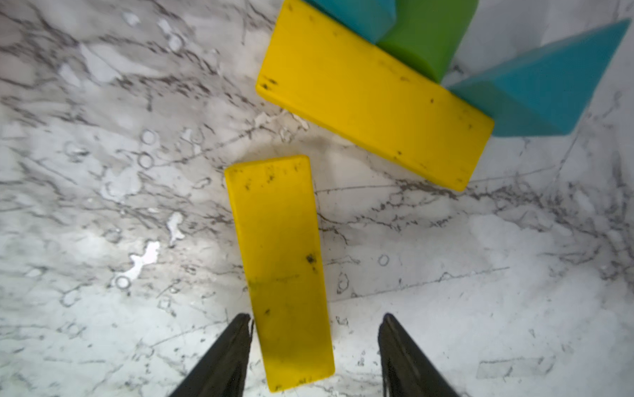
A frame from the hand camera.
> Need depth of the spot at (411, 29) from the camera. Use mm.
Roughly 80 millimetres from the viewpoint.
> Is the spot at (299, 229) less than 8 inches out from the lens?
yes
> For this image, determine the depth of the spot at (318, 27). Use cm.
I'd say 7.6 centimetres.
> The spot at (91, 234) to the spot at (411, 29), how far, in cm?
Straight line: 13.5 centimetres.
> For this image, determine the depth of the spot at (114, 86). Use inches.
It's about 3.2 inches away.
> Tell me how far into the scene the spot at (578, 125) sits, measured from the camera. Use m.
The camera is 0.120 metres from the spot at (578, 125).
